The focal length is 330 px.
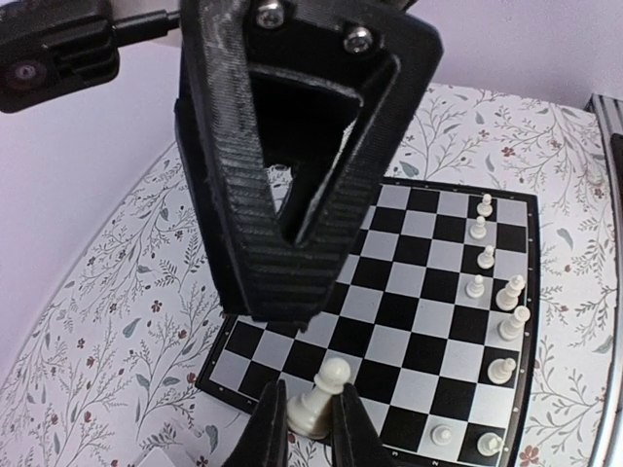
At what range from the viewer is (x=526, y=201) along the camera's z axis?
0.297 meters

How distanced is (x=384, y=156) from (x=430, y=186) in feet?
0.974

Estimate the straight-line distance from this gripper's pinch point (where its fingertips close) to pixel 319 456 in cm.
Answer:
19.0

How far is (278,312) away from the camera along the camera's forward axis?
6.4 centimetres

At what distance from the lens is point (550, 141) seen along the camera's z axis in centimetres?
35.1

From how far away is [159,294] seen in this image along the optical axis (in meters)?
0.378

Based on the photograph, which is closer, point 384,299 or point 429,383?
point 429,383

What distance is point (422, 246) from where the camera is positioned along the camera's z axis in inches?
11.85

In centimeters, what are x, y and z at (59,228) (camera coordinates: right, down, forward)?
(-42.6, -0.1, 46.0)

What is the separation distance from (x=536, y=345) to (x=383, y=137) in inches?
9.87

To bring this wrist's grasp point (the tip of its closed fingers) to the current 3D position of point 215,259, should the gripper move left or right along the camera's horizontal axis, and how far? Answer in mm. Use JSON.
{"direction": "left", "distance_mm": 30}

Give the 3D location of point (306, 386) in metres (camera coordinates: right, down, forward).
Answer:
(-0.002, 0.130, 0.253)

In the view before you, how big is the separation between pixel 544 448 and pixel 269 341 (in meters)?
0.258

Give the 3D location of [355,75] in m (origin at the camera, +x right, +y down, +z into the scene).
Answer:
(0.012, -0.039, 0.077)

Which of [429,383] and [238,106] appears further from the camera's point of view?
[429,383]

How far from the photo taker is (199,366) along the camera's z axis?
0.306m

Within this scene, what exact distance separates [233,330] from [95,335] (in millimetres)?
224

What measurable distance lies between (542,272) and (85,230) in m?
0.672

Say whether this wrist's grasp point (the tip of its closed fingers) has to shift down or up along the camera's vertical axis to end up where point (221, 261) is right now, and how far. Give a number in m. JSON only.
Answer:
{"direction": "up", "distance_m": 0.041}

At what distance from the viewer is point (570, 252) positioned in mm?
263

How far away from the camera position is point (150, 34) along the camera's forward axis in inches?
3.52

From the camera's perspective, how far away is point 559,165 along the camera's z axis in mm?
325

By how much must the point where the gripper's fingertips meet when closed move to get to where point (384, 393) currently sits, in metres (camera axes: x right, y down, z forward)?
(0.059, 0.077, 0.140)

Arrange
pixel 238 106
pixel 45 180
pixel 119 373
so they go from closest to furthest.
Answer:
pixel 238 106
pixel 119 373
pixel 45 180

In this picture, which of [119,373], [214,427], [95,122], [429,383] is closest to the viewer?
[429,383]

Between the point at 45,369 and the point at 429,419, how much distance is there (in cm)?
50.3

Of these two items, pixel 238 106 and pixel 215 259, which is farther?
pixel 215 259
